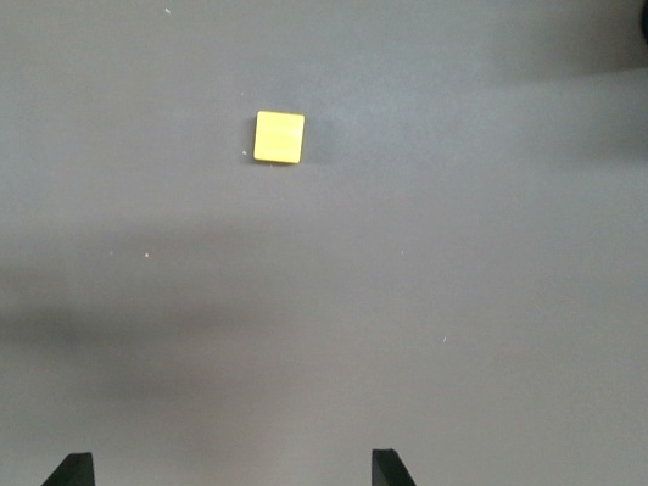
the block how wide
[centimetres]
roughly 5.2 cm
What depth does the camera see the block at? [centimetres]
roughly 49.8 cm
